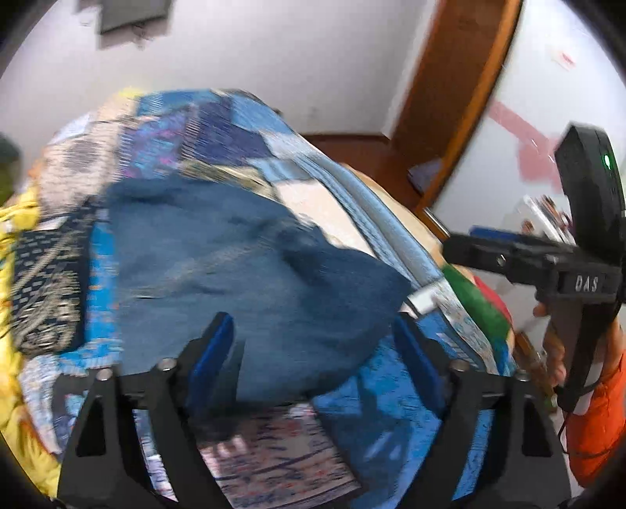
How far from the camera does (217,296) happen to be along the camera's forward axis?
176 millimetres

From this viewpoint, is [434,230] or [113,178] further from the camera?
[434,230]

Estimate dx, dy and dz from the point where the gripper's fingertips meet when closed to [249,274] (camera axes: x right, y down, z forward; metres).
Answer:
(-0.053, -0.016, 0.064)

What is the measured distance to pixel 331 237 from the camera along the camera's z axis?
35.4cm

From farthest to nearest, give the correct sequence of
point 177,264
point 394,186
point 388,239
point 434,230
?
1. point 394,186
2. point 434,230
3. point 388,239
4. point 177,264

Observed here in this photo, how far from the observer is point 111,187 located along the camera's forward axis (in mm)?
200

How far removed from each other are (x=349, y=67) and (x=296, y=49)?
1.559 feet

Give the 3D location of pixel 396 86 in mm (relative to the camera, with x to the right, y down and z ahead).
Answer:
(746, -1504, 1714)

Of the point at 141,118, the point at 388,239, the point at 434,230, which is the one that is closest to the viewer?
the point at 388,239

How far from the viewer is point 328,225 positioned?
36.7 cm

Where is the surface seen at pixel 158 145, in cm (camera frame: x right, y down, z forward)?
(-34.0, -23.3, 40.7)

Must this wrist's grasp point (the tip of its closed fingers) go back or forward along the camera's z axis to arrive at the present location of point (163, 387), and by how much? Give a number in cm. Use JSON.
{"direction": "back", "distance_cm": 7.2}

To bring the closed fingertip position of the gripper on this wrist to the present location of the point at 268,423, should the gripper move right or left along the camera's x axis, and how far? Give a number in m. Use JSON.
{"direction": "left", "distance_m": 0.035}

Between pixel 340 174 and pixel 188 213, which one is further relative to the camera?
pixel 340 174

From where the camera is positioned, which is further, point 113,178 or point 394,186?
point 394,186

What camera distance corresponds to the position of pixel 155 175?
1.214 feet

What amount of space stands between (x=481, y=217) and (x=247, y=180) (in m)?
1.12

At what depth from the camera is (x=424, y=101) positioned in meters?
1.58

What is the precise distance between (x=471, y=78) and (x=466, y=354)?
1915mm

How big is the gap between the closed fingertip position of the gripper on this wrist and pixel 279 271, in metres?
0.08

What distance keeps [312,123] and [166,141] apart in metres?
1.51

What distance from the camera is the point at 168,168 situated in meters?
0.37

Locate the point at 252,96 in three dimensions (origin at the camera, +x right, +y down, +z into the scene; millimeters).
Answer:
(-213, -542, 694)

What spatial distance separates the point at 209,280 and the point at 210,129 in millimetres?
449

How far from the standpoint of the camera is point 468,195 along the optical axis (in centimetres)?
102.1

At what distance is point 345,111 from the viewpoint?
1.73m

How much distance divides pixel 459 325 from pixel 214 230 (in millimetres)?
322
